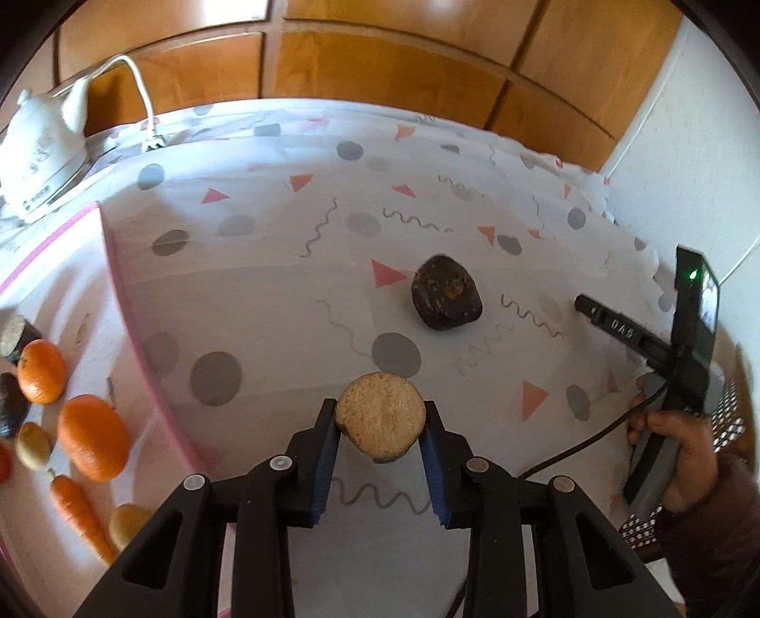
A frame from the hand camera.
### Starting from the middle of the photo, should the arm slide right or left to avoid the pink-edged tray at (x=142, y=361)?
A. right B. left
A.

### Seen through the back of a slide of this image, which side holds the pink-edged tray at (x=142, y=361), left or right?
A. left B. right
B.

